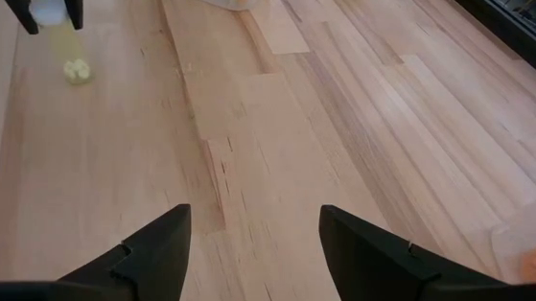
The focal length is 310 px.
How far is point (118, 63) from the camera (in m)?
0.277
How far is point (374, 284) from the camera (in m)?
0.074
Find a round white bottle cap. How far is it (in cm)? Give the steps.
Location: (47, 8)
Opposite edges: (32, 15), (65, 7)
Size in the image = sqrt((65 - 32)^2 + (15 - 7)^2) = 34 px
Physical size: about 2.2 cm
Depth = focal length * physical size / size in the image = 310 * 2.2 / 34 = 20.1 cm
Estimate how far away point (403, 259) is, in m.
0.067
